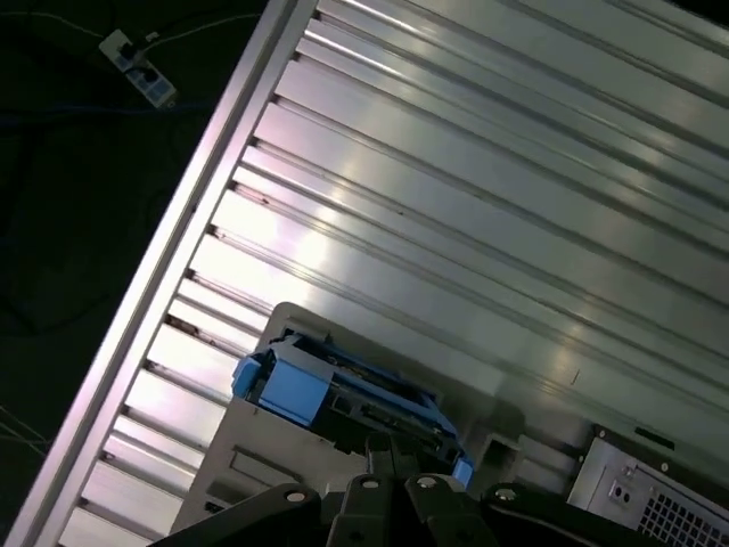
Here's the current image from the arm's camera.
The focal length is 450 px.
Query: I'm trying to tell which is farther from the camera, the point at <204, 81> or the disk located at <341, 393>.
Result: The point at <204, 81>
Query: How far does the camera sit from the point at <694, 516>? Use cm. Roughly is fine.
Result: 26 cm
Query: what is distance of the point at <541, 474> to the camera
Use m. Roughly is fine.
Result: 0.36 m
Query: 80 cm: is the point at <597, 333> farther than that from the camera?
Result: No
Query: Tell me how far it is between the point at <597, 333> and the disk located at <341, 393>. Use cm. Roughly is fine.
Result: 26 cm
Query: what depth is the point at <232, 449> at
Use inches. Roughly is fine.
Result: 13 in
